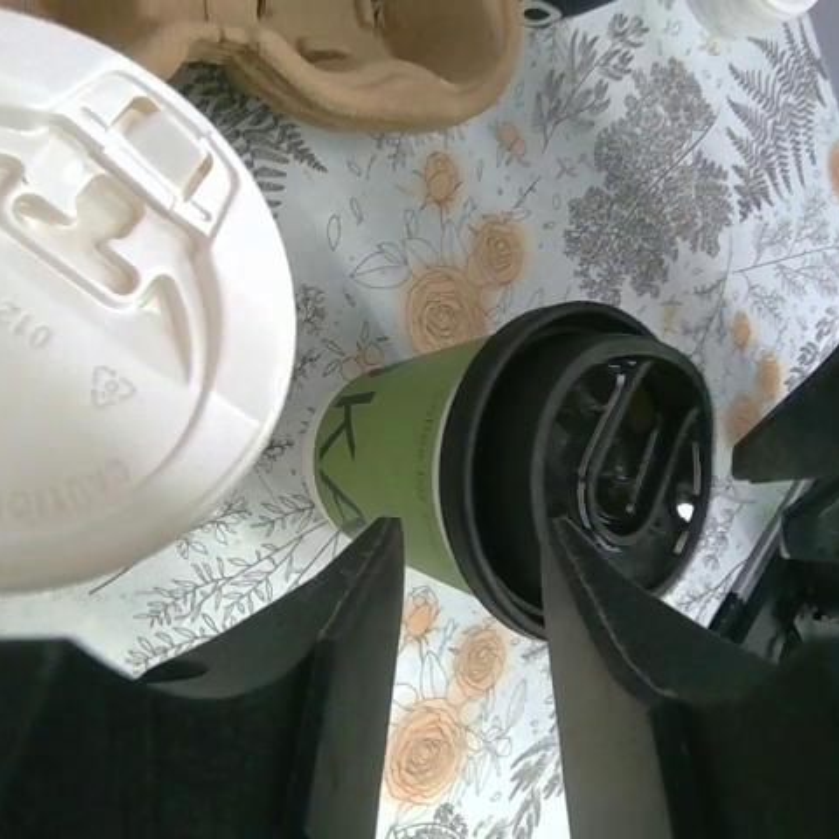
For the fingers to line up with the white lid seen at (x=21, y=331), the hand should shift 7 centimeters to the left.
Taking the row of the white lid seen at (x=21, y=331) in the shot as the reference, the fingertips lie below it.
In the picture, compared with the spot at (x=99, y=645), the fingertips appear higher.
